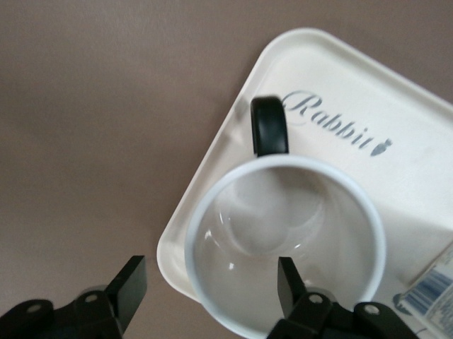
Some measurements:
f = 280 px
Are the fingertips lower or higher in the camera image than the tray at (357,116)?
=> Lower
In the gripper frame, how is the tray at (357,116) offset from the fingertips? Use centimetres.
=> Right by 10.6cm / up by 10.0cm / forward by 4.7cm
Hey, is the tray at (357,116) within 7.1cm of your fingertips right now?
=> No
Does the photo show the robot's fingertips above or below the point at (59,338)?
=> Above
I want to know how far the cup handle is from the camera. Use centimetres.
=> 13.5cm
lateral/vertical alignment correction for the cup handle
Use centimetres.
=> Right by 3.1cm / up by 8.4cm
